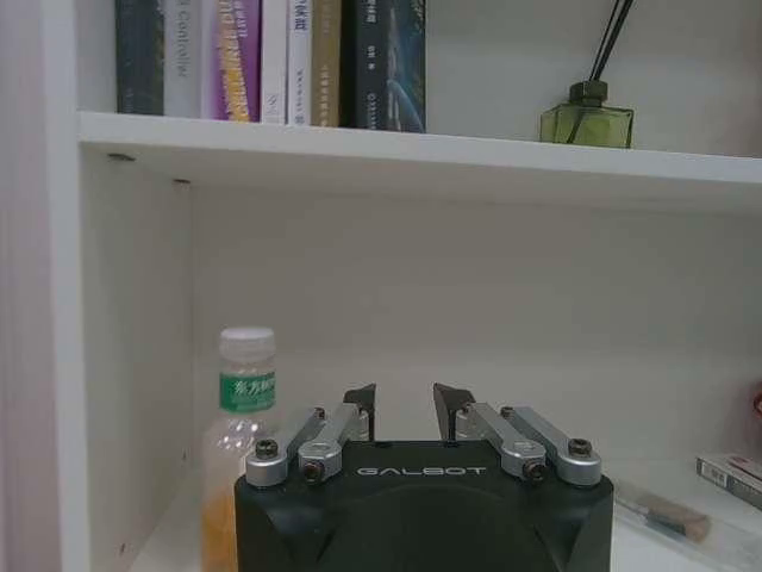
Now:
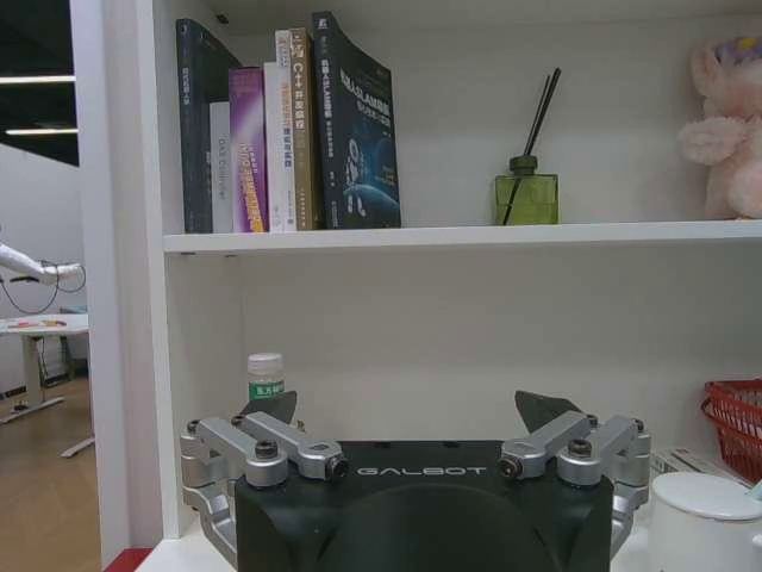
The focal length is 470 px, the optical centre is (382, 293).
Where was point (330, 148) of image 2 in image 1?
[371, 7]
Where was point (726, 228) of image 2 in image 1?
out of view
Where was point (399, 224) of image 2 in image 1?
hidden
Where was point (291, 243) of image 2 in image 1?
[314, 145]
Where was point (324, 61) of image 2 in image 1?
out of view
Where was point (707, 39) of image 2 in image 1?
out of view
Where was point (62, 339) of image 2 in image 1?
out of view
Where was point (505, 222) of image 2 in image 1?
hidden
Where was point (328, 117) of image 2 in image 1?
out of view
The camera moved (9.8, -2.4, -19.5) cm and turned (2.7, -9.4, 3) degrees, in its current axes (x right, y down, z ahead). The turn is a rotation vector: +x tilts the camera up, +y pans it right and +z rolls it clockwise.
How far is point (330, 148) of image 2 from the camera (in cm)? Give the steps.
Same point in image 1: (371, 7)
Lens distortion: small
Without the rotation = (371, 7) rotated by (-2.7, 9.4, -3) degrees = (434, 34)
Parallax in y = 34 − 148 = -114 px
Pixels from centre = 34 − 293 = -259 px
Depth = (focal length × move down − pixels from centre × move ahead) / parallax = (470 × (-2.4) − (-259) × (-19.5)) / (-114) = (-1128 − 5050.5) / (-114) = -6178.5 / (-114) = 54.2 cm
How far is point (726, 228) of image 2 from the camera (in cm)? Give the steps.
Same point in image 1: out of view, so can't triangulate
Depth ≈ 45.9 cm
